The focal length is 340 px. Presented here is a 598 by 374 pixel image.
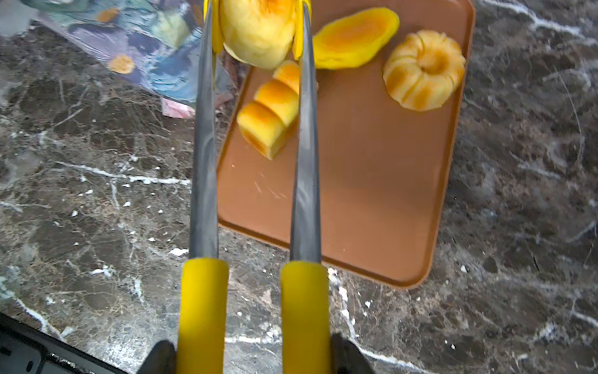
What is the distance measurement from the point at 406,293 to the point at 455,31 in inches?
12.81

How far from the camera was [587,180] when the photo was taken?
0.455 m

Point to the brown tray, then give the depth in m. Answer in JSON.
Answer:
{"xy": [373, 190], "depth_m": 0.430}

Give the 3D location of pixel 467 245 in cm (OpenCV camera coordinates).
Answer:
(18.9, 6.0, 43.1)

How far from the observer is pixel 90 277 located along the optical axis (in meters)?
0.388

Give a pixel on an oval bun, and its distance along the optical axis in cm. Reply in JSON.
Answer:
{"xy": [354, 37], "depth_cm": 42.2}

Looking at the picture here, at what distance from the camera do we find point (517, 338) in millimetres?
416

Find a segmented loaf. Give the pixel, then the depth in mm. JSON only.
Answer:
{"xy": [271, 107], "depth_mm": 364}

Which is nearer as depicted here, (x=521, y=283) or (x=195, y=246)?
(x=195, y=246)

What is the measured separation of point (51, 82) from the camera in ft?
1.399

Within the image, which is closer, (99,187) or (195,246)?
(195,246)

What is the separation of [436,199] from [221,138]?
0.890ft

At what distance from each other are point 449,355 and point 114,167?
44.3cm

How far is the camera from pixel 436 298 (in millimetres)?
416

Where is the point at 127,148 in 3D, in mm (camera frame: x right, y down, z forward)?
(-229, -48, 420)

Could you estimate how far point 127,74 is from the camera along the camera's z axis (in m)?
0.321

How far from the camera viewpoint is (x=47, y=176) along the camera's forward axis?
0.404 meters

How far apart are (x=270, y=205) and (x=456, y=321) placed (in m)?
0.236

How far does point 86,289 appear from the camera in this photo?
0.385m

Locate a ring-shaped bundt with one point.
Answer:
(424, 69)

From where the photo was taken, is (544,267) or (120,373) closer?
(120,373)
